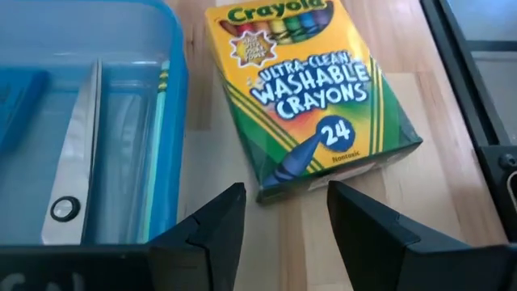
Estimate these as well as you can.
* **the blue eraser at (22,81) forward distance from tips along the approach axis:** 3.2 cm.
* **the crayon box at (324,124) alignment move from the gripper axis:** 1.5 cm to the right, then 2.8 cm up.
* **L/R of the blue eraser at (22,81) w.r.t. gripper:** Left.
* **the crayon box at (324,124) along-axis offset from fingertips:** 0.6 cm.
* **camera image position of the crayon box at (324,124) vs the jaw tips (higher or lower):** Higher.
